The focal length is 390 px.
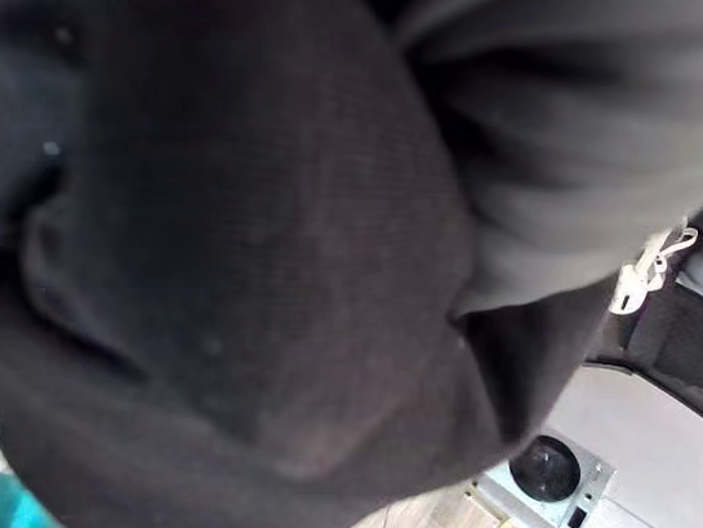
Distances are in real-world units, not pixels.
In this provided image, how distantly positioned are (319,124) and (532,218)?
3.6cm

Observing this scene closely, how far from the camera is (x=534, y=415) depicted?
0.272 ft

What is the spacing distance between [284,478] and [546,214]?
0.060 meters

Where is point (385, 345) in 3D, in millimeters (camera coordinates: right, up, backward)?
(5, -13, -61)

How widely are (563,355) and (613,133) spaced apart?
52 millimetres

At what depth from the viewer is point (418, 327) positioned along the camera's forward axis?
0.064 meters

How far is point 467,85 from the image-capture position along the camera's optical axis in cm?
5.6

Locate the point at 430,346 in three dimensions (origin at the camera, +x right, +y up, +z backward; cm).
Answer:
(1.4, -1.5, -6.7)

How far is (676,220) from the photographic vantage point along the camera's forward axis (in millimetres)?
62

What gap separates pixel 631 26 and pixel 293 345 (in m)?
0.055

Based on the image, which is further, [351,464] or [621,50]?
[351,464]

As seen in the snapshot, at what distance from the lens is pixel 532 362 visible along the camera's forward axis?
0.276 ft

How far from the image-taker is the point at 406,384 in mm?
66

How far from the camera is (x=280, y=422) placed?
55mm

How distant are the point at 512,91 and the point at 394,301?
0.034 meters

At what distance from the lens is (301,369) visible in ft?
0.178

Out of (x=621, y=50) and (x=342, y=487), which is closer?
(x=621, y=50)

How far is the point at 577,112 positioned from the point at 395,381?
0.047 meters

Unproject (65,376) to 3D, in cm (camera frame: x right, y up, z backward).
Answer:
(-4.0, -1.6, -5.7)

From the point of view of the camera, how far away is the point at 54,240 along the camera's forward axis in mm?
57
